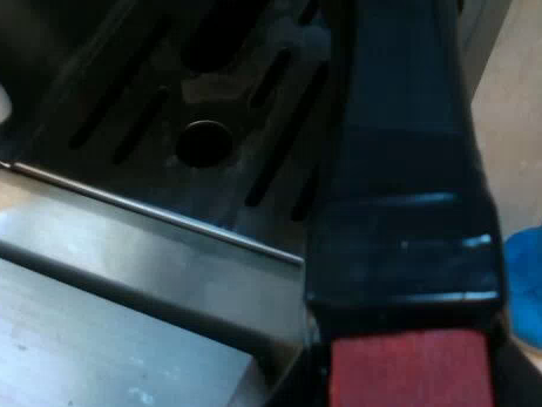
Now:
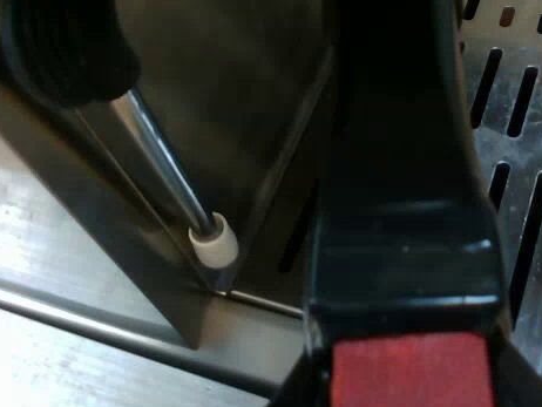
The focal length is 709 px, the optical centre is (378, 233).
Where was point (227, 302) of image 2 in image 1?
[10, 173]
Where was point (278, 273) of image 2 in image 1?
[69, 149]
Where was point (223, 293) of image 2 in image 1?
[7, 165]
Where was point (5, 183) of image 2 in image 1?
out of view
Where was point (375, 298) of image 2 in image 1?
moved
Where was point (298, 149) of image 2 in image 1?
[118, 32]
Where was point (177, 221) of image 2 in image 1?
out of view
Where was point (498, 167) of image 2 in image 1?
[323, 64]
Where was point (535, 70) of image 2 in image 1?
out of view
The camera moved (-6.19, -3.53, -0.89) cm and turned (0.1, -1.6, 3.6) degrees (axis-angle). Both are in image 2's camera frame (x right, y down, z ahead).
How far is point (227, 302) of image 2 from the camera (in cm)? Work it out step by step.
In image 1: (10, 173)
Lens distortion: small
Corrected for the turn = (10, 173) rotated by (-0.1, 1.6, -3.6) degrees = (32, 197)
Parallax in x = 32 − 227 = -195 px
Pixels from centre = 32 − 378 = -346 px
Depth = (focal length × move right − pixels from centre × move ahead) / parallax = (709 × (-6.19) − (-346) × (-0.89)) / (-195) = (-4388.71 − 307.94) / (-195) = -4696.65 / (-195) = 24.1 cm
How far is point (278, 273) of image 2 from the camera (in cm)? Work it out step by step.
In image 1: (69, 149)
Lens distortion: small
Corrected for the turn = (69, 149) rotated by (-0.1, 1.6, -3.6) degrees = (88, 170)
Parallax in x = 88 − 278 = -190 px
Pixels from centre = 88 − 378 = -290 px
Depth = (focal length × move right − pixels from centre × move ahead) / parallax = (709 × (-6.19) − (-290) × (-0.89)) / (-190) = (-4388.71 − 258.1) / (-190) = -4646.81 / (-190) = 24.5 cm
